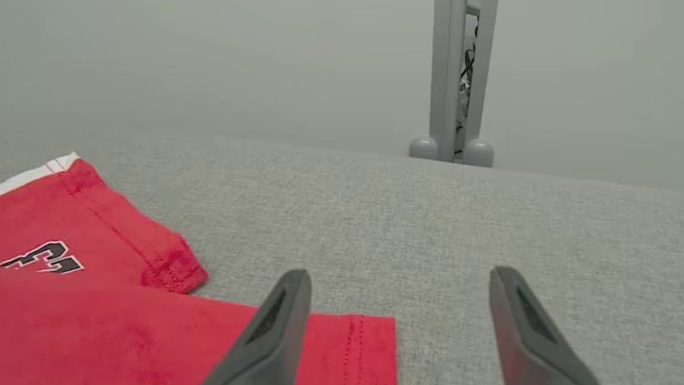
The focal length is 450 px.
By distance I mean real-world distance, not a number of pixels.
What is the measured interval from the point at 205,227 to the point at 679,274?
0.787 ft

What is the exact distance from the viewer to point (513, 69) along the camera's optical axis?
0.527 m

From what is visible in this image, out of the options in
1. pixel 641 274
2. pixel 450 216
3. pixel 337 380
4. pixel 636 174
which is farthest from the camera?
pixel 636 174

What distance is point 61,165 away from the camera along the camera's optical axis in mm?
281

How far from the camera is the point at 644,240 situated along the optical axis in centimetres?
22.0

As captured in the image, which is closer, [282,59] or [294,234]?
[294,234]

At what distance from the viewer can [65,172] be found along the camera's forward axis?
275mm

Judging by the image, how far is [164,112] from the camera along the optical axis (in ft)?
2.270

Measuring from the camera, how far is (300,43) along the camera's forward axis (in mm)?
579

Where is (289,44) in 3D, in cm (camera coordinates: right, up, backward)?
(-6.4, 18.0, -58.3)

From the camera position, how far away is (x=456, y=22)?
0.518 meters

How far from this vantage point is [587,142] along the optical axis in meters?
0.536

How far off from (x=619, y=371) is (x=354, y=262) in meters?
0.121

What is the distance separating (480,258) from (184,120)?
0.573 meters

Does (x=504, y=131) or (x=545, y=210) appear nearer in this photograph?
(x=545, y=210)

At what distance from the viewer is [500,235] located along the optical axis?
227 mm

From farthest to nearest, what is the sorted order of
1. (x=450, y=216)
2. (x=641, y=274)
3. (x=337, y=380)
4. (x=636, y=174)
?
(x=636, y=174)
(x=450, y=216)
(x=641, y=274)
(x=337, y=380)

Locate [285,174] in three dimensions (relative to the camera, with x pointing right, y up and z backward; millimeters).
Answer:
(-37, 11, -300)

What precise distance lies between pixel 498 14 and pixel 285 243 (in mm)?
407

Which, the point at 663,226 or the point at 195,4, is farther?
the point at 195,4

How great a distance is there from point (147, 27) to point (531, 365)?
66.3 cm

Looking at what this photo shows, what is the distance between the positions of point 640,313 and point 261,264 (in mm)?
173

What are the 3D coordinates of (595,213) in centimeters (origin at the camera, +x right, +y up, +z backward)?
(14.6, -1.1, -24.4)
